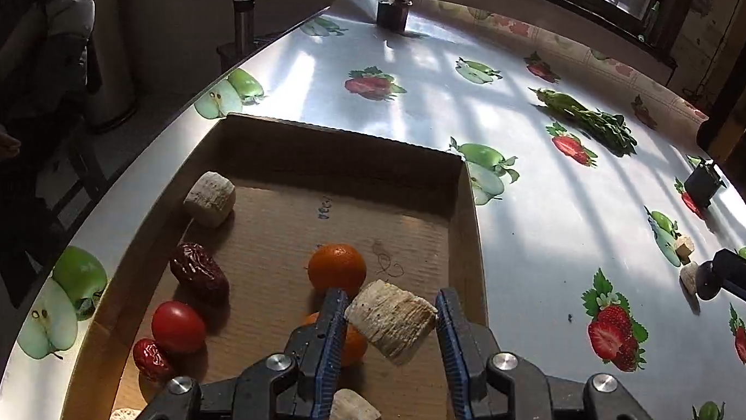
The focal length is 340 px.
width of the pale ribbed chunk? I need it in cm. Number only. -> 2.6
How far away does the red tomato sit from the point where this was shot? I need it in cm. Number only. -> 14.2
Now determine: the cardboard box or the pale ribbed chunk, which is farther from the camera? -> cardboard box
